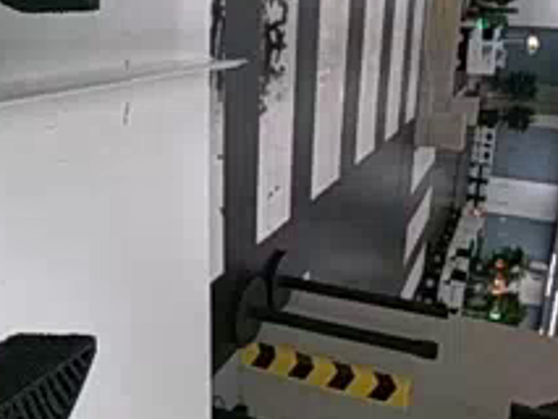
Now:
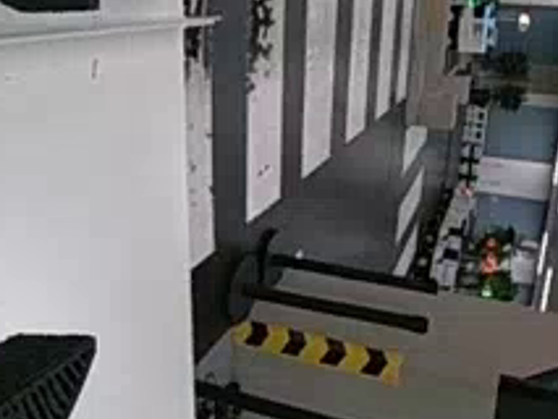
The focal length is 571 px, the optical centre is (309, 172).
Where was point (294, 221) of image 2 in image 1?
[303, 241]
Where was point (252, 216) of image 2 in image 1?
[262, 236]
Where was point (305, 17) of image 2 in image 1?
[317, 39]
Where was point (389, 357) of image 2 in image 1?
[397, 382]
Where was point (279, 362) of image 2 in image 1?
[285, 386]
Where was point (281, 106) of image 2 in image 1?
[292, 127]
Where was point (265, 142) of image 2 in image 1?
[276, 164]
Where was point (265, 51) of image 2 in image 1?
[278, 74]
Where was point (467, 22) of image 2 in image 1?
[476, 43]
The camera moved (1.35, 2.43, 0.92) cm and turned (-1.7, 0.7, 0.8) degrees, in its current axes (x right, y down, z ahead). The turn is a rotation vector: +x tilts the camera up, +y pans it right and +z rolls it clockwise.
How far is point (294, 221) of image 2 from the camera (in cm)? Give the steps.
Match in image 1: (303, 241)
Lens distortion: small
Corrected for the turn = (303, 241) rotated by (1.7, -0.7, -0.8) degrees = (297, 224)
Disparity in x = 297 - 294 = 3 px, too small to triangulate
Estimated depth ≈ 334.3 cm
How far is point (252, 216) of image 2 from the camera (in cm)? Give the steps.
Match in image 1: (262, 236)
Lens distortion: small
Corrected for the turn = (262, 236) rotated by (1.7, -0.7, -0.8) degrees = (256, 220)
Disparity in x = 256 - 252 = 4 px, too small to triangulate
Estimated depth ≈ 274.1 cm
